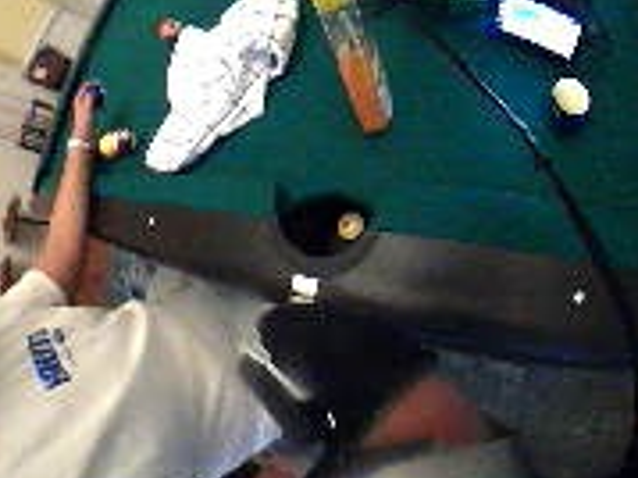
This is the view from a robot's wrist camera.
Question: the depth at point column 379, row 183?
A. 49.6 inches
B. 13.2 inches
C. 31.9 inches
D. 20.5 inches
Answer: B

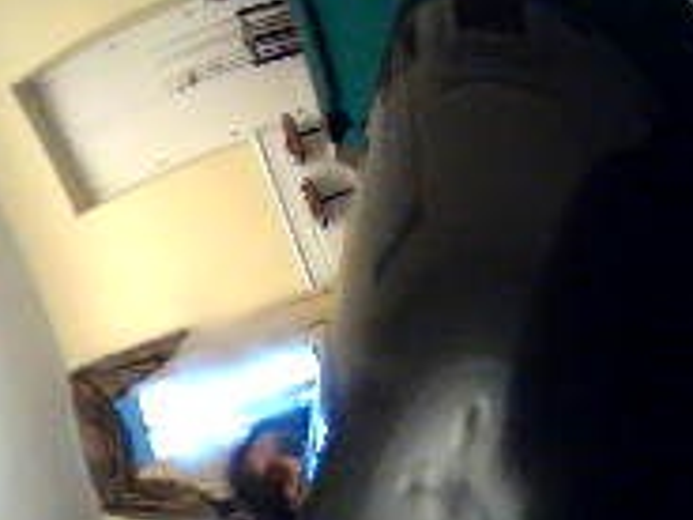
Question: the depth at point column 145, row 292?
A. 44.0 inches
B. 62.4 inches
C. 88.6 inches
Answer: C

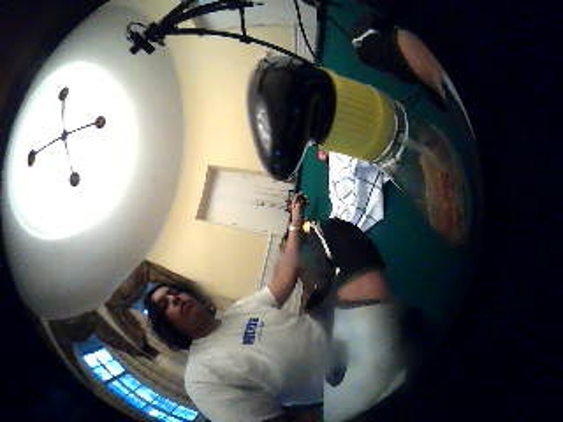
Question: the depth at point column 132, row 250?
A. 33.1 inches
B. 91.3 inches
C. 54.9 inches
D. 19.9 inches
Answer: B

